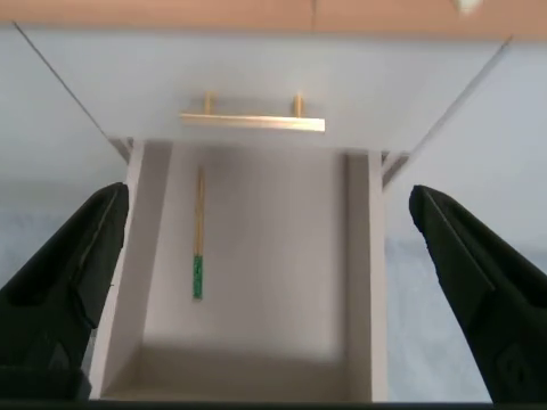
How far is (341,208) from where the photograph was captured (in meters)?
0.65

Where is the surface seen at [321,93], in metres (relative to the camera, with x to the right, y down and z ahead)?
(0.050, -0.116, 0.396)

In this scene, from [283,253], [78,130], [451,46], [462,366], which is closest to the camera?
[451,46]

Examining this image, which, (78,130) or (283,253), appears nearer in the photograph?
(78,130)

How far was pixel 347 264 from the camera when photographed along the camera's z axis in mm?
616

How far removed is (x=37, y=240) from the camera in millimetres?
973

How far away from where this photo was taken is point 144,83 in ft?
1.23

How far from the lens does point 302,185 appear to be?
0.66 m

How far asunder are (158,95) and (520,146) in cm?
45.7

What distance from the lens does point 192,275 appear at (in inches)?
24.01

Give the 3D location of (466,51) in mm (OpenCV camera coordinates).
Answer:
(171, -136, 344)

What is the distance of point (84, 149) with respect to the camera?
52.4 cm

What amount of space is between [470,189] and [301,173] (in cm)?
27.9

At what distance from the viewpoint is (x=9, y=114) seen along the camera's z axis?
0.43m

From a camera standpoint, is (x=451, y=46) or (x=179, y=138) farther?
(x=179, y=138)

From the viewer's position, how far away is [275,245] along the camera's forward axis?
63.0 centimetres

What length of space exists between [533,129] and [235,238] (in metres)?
0.43

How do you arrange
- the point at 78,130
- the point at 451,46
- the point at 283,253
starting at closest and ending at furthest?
the point at 451,46, the point at 78,130, the point at 283,253

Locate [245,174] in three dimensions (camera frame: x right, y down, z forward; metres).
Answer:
(-0.050, -0.053, 0.659)

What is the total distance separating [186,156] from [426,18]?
46.6 cm

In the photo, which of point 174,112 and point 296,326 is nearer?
point 174,112

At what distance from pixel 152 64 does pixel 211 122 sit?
0.277ft

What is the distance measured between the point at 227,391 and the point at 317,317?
0.578 ft
